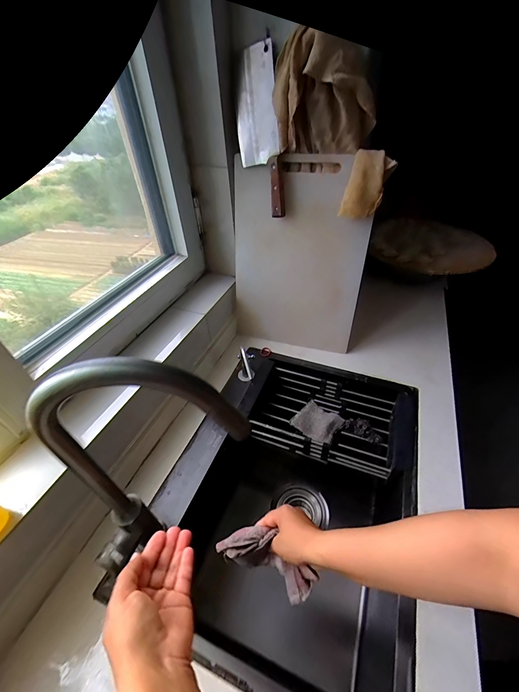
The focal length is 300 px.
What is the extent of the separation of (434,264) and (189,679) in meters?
1.01

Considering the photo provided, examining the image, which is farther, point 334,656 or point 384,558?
point 334,656

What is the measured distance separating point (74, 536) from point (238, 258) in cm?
71.0

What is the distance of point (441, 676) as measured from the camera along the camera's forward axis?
0.38 meters

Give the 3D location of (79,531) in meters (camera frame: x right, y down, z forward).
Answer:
(-0.336, 0.347, 0.554)

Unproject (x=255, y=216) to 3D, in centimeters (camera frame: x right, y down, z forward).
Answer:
(-1.0, -31.7, 72.2)

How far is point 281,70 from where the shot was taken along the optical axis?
547 mm

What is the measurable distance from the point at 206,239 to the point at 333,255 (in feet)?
1.20

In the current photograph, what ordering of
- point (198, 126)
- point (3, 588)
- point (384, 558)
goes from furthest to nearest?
point (198, 126)
point (3, 588)
point (384, 558)

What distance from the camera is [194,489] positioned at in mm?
574

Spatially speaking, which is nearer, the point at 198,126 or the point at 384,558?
the point at 384,558

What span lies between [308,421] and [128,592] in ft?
1.76

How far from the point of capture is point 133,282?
2.464 ft

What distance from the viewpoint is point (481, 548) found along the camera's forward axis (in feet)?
0.97

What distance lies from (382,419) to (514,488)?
54.43 inches

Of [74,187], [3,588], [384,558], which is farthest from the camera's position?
[74,187]

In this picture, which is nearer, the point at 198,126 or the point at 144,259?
the point at 198,126

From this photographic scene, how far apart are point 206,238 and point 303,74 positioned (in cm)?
42.3

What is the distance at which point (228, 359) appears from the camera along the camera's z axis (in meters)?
0.84

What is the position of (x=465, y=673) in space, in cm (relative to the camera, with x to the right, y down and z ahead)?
(26.4, 41.9, 37.9)

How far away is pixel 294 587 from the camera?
1.401ft

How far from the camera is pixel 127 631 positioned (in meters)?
0.26

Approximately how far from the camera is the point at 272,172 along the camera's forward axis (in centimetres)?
64.1
